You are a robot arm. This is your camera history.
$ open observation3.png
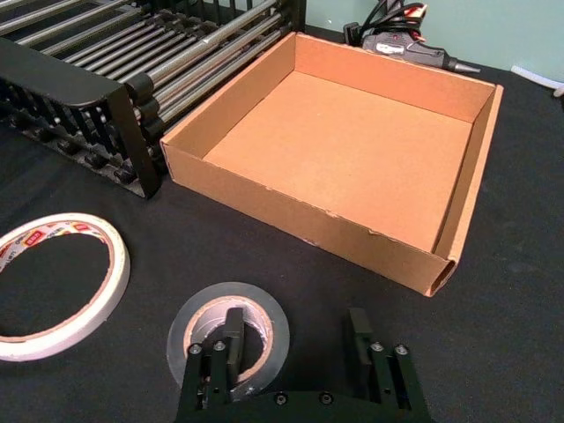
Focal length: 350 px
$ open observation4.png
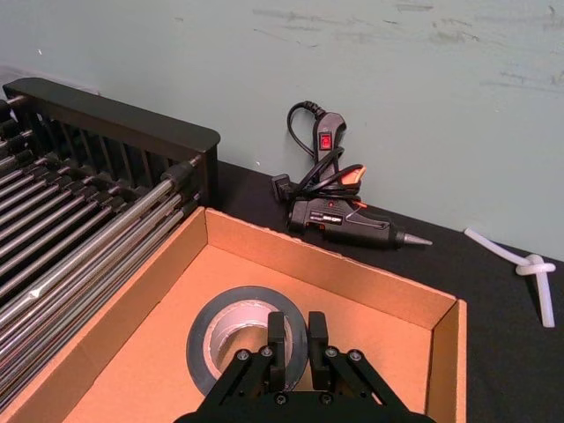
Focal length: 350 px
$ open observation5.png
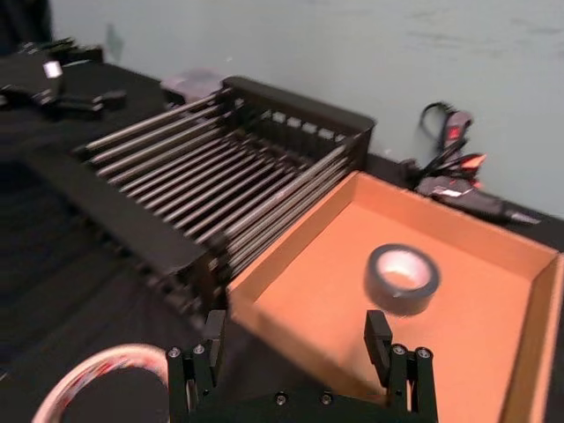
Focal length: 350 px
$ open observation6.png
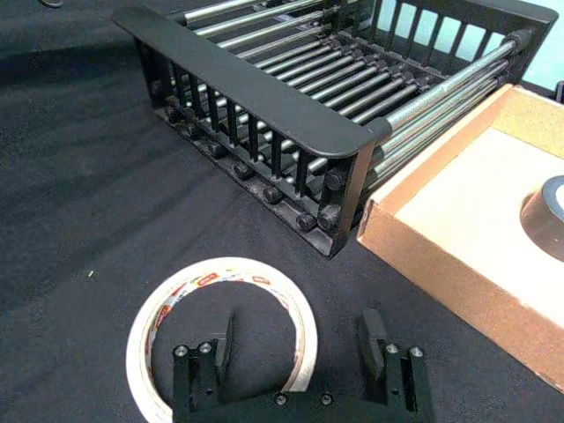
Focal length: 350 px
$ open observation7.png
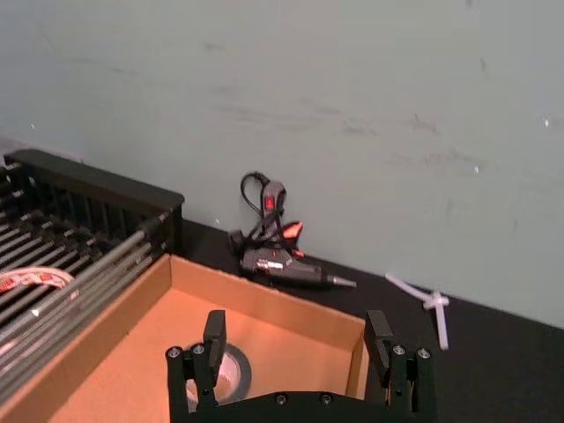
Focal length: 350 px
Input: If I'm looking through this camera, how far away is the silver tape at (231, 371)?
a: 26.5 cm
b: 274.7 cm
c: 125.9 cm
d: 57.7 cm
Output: a
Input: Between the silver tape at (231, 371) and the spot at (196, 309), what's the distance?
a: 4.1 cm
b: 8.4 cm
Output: b
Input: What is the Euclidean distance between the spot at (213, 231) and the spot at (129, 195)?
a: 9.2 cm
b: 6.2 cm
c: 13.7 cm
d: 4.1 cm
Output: c
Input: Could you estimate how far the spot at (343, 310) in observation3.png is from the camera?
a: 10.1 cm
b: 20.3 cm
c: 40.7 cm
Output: b
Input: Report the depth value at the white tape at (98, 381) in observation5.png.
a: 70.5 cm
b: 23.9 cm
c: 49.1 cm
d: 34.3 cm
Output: b
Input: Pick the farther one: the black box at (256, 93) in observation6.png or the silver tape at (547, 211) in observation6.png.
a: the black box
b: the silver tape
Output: b
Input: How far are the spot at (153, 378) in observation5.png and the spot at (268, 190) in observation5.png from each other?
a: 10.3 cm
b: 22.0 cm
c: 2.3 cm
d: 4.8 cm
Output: b
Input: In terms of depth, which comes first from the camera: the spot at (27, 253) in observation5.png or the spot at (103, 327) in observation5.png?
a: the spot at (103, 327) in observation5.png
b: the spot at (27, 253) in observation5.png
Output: a
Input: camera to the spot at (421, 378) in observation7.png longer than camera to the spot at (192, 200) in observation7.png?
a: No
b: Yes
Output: a
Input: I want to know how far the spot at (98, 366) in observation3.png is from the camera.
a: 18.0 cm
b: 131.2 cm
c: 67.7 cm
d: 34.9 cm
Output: a
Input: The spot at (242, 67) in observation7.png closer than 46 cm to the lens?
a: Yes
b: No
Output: a
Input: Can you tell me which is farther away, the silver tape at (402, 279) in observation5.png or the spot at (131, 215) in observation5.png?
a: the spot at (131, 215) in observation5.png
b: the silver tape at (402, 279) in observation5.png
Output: b
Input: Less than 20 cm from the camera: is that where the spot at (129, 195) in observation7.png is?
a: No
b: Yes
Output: a
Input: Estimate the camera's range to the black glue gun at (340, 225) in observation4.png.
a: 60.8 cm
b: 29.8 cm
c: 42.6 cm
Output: b
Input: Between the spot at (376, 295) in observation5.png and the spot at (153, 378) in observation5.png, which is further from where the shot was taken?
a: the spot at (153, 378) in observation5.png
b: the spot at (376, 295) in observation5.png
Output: b
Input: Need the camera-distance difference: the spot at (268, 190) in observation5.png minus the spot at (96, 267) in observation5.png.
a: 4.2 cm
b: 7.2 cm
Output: b
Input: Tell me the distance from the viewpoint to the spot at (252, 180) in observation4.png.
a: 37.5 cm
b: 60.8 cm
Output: a
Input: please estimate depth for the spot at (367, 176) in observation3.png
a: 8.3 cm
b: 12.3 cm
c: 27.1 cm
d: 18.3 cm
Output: c
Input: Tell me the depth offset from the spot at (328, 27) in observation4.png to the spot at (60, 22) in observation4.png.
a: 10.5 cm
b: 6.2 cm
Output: a
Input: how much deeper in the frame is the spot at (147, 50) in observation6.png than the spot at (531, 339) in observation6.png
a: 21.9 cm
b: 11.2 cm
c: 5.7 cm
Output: b
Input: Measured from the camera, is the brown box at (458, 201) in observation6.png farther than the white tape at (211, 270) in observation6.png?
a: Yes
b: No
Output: a
